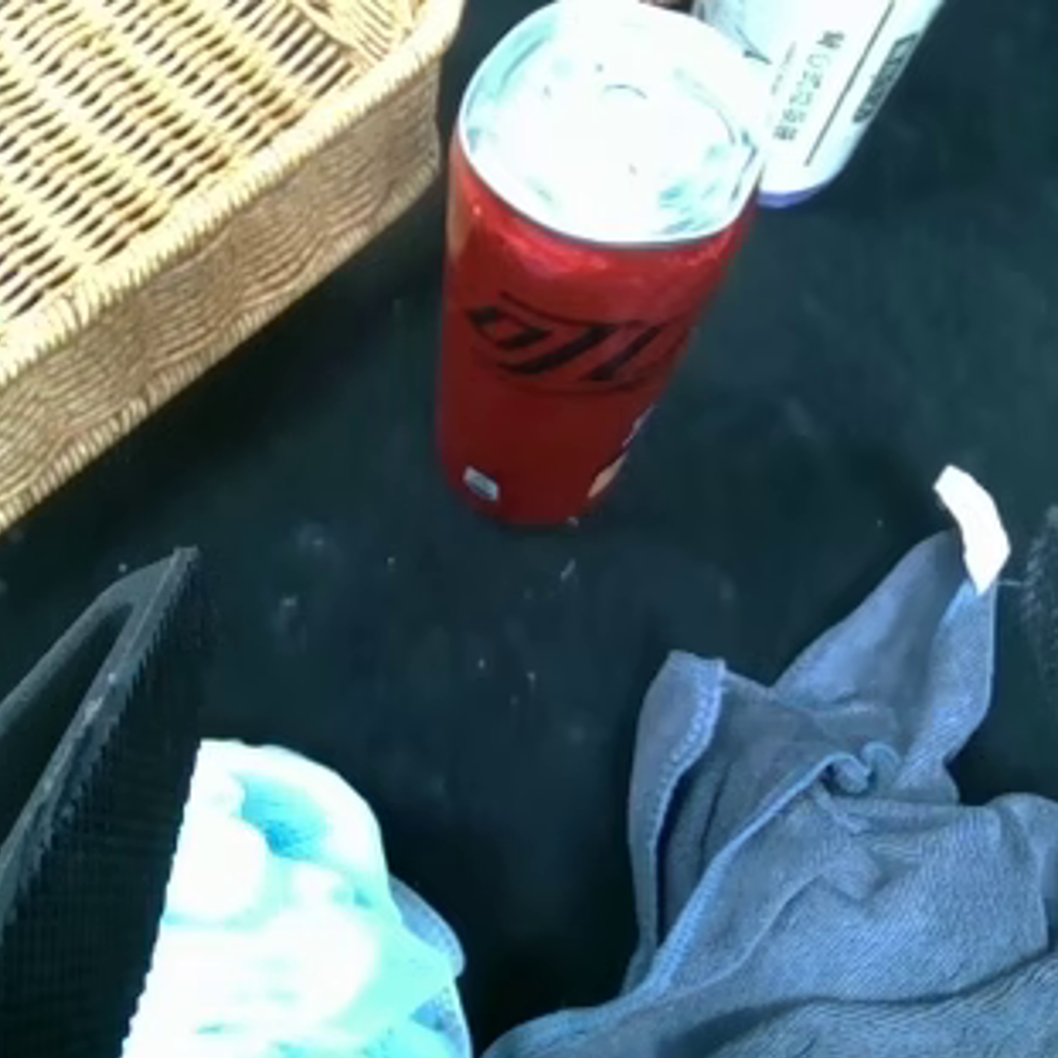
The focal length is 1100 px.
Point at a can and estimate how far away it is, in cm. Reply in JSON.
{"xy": [607, 151], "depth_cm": 18.9}
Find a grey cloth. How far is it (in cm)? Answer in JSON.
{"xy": [879, 920], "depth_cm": 25.9}
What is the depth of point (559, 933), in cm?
29.4
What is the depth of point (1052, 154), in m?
0.381
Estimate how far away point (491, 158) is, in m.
0.186
